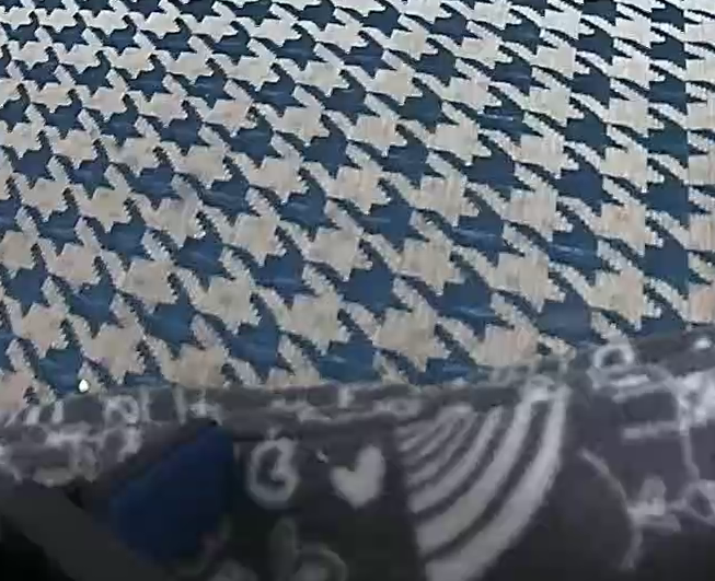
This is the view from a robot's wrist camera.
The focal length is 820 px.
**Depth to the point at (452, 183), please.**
22.6cm or so.

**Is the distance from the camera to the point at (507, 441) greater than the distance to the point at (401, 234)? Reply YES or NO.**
NO

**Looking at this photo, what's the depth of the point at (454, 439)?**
13.5cm or so.

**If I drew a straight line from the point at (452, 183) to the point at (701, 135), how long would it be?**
They're about 7.6cm apart.

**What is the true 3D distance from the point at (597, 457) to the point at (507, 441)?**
roughly 1.5cm

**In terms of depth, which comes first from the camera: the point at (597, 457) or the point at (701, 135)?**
The point at (597, 457) sits closer.

